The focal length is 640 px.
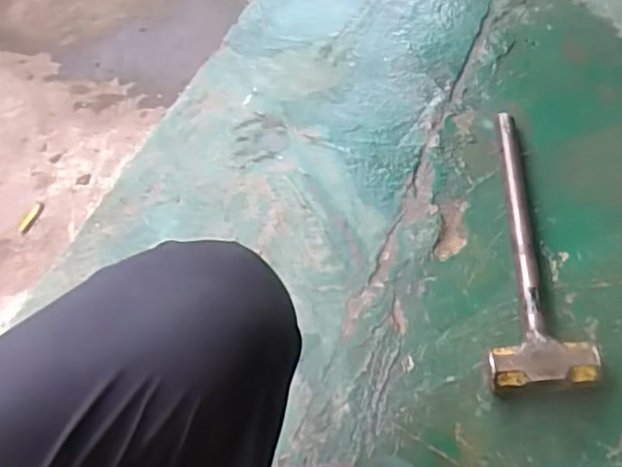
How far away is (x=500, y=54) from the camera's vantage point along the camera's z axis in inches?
34.90

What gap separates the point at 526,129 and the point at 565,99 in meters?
0.078

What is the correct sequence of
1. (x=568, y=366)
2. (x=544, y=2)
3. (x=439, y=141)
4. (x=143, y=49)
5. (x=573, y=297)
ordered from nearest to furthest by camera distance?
(x=568, y=366), (x=573, y=297), (x=439, y=141), (x=544, y=2), (x=143, y=49)

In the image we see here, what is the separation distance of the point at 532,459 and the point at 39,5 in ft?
3.635

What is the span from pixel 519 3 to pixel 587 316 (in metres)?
0.499

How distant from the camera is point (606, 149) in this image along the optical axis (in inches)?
31.11

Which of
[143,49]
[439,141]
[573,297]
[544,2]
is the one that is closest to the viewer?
[573,297]

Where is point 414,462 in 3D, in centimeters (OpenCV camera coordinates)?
(10.7, 23.0, 66.9)

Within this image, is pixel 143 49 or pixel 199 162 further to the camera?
pixel 143 49

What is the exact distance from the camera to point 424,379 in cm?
69.9

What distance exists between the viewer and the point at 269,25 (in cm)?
96.6

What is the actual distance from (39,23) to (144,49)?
22.0 cm

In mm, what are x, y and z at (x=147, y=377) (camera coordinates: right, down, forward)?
(-70, 62, 304)

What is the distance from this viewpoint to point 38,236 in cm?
98.1

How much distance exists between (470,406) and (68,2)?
0.989 m

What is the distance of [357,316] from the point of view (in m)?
0.743

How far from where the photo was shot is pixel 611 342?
0.681 m

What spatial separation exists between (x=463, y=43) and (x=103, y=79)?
1.984 feet

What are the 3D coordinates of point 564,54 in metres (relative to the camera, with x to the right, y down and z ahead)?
(0.370, -0.260, 0.880)

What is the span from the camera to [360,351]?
0.726 metres

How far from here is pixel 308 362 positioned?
727 millimetres

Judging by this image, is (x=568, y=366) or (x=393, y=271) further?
(x=393, y=271)
